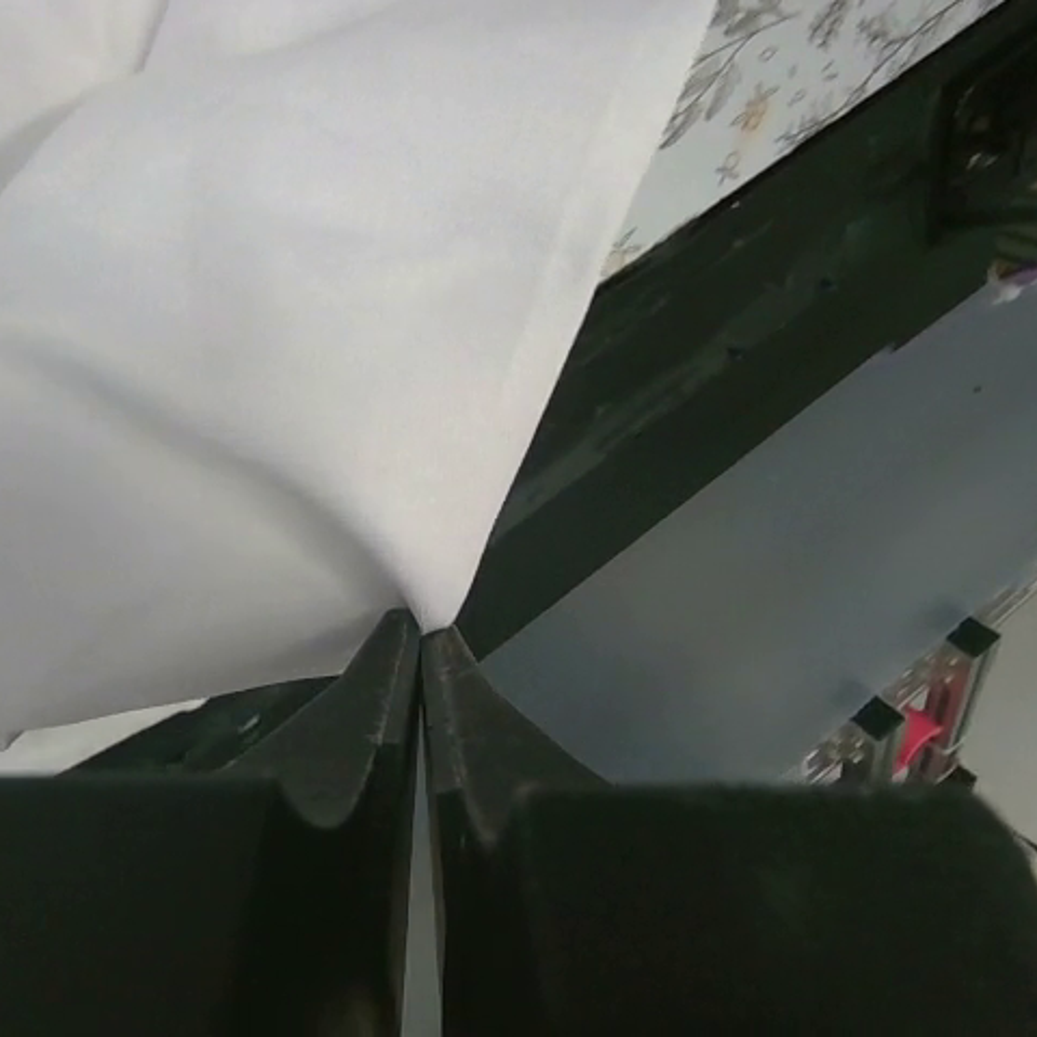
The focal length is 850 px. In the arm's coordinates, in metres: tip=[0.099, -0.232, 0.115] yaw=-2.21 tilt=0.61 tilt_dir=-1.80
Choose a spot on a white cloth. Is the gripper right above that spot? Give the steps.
White cloth: at (223, 383)
Going straight down, the gripper lands at: (390, 597)
Gap right in the picture ≈ -0.010 m
Gap up in the picture ≈ 0.025 m
Picture right, in the arm's axes = (cos(yaw), sin(yaw)) = (cos(-2.21), sin(-2.21)) = (-0.597, -0.803)
Picture up, in the arm's axes = (-sin(yaw), cos(yaw)) = (0.803, -0.597)
Move = gap right * picture right + gap up * picture up = -0.010 * (-0.597, -0.803) + 0.025 * (0.803, -0.597) = (0.026, -0.007) m
New position = tip + move = (0.099, -0.232) + (0.026, -0.007) = (0.125, -0.239) m
Distance to move = sqrt(0.026^2 + (-0.007)^2) = 0.027 m
Lined up (within 0.02 m)? 0.027 >= 0.02, so no
